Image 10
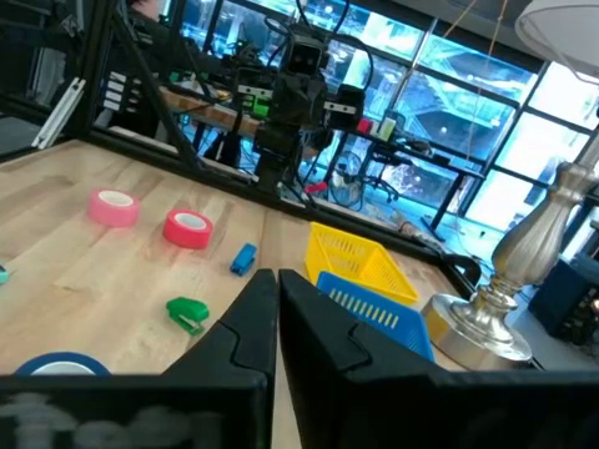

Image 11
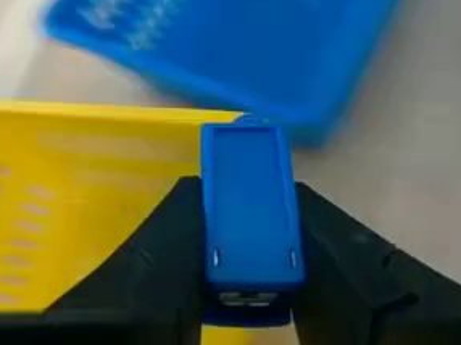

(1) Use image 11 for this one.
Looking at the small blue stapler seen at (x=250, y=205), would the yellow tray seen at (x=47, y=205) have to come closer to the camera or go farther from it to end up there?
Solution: closer
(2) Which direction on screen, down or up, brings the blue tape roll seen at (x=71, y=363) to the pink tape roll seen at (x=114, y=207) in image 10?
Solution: up
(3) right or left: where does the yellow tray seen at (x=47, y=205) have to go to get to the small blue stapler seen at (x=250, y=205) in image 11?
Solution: right
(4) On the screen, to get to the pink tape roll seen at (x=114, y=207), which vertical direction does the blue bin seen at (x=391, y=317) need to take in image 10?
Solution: up
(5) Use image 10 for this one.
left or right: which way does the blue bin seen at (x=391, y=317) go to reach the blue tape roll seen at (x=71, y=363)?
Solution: left
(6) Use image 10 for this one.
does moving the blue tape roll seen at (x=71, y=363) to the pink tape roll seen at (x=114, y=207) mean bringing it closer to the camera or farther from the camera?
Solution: farther
